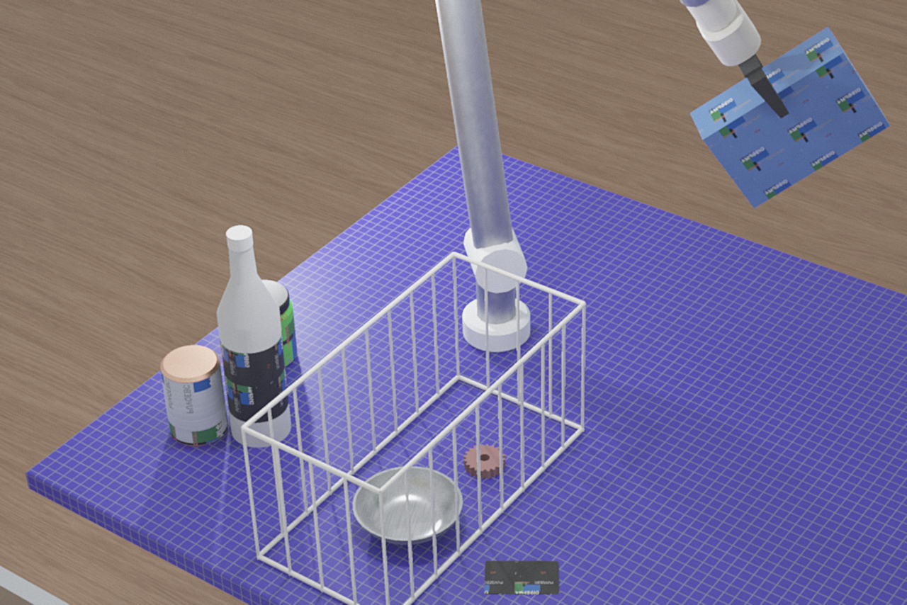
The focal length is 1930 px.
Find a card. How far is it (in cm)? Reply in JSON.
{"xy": [521, 577], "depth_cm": 222.7}
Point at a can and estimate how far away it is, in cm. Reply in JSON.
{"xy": [194, 395], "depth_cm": 238.2}
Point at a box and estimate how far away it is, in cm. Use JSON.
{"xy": [801, 134], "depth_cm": 248.8}
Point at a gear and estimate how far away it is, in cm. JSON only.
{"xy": [486, 461], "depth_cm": 237.5}
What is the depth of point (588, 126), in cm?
453.1
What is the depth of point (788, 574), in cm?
222.0
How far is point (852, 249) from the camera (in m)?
4.095
